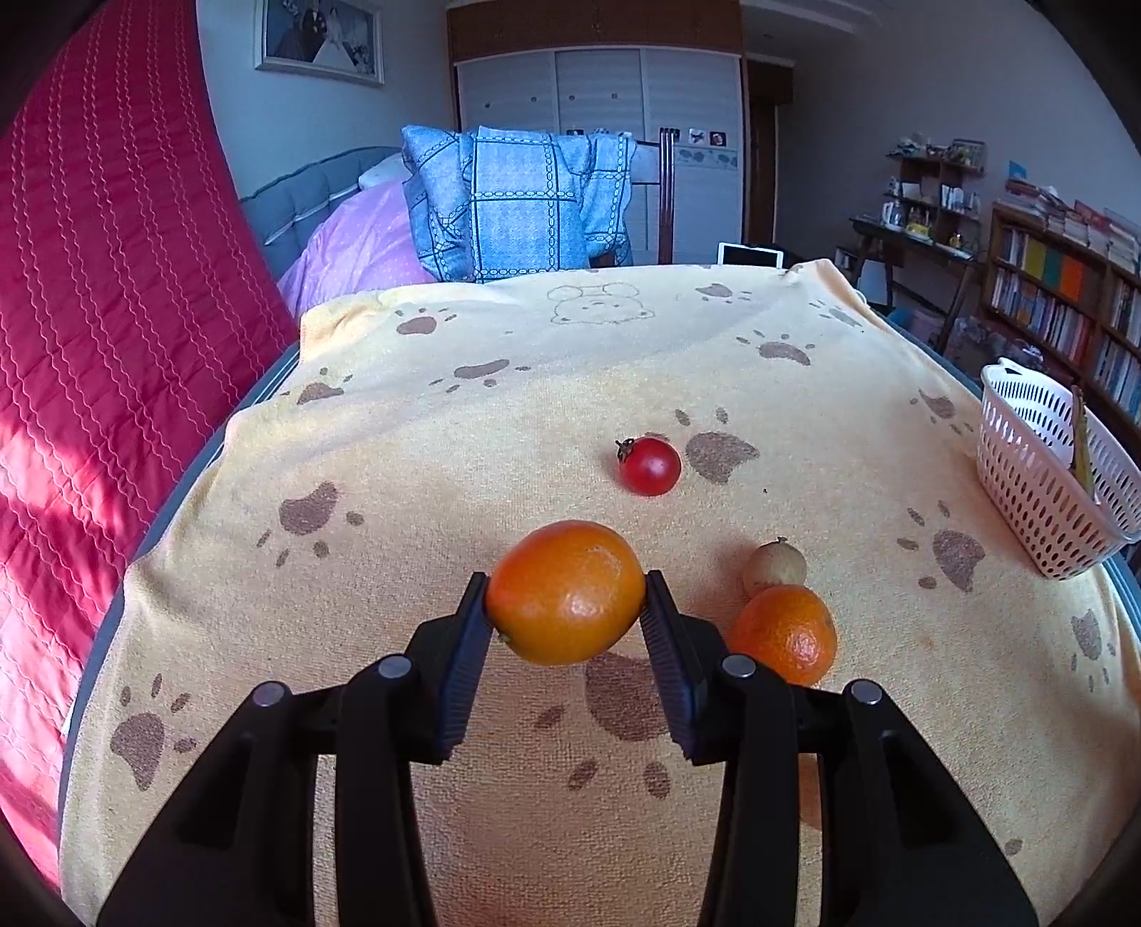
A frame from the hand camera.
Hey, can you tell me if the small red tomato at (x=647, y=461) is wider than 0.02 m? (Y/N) Y.
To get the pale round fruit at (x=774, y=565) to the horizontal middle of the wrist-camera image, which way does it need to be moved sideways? Left.
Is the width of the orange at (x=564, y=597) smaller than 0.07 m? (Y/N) Y.
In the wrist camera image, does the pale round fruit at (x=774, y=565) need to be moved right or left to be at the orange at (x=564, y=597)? Left.
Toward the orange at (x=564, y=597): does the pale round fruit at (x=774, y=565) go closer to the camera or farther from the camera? Closer.
